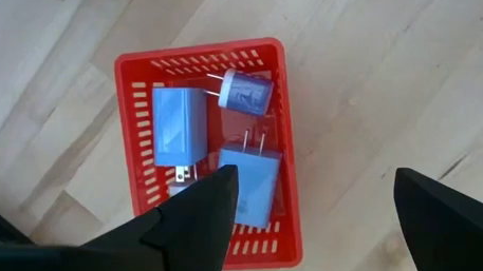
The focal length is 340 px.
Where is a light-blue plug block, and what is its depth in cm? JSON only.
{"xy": [180, 107], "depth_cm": 23.2}
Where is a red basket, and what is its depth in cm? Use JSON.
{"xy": [178, 66], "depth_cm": 24.7}
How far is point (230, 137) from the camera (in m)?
0.279
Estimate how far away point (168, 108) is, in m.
0.232
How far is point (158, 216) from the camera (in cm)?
7.0
